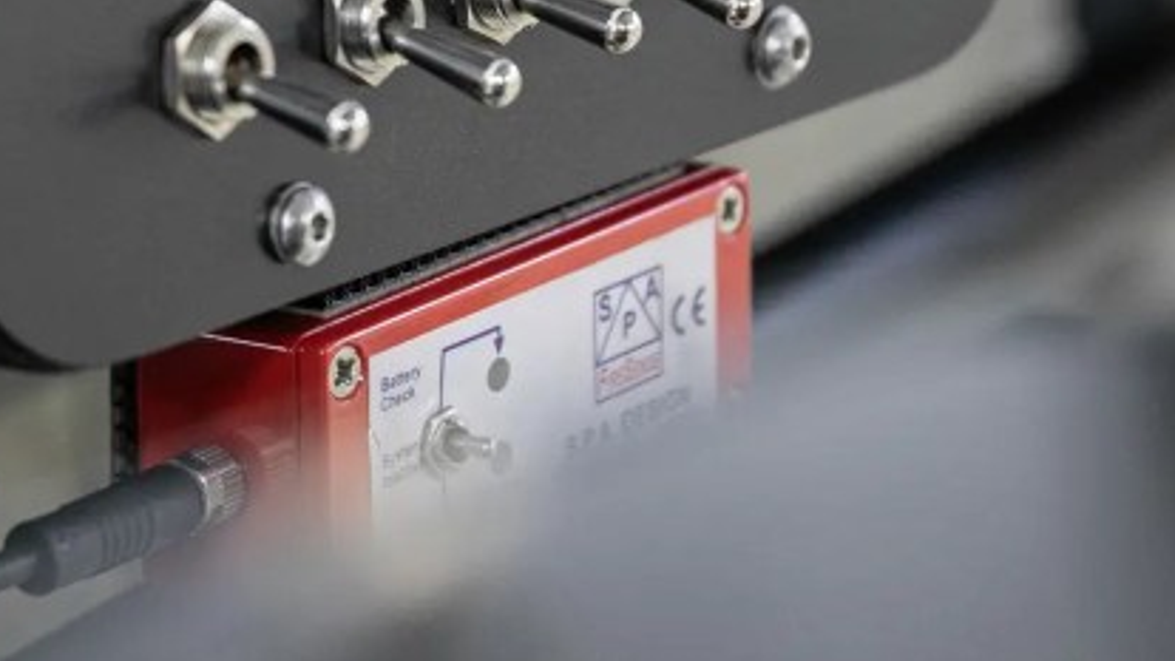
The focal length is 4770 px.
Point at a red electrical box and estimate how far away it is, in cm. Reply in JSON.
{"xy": [472, 361], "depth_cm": 65.3}
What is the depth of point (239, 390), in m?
0.641
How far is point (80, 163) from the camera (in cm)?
56.1
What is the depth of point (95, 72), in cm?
56.1
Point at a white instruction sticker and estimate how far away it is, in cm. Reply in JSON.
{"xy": [549, 375], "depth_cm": 66.8}
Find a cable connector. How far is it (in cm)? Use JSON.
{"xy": [131, 517], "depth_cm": 63.1}
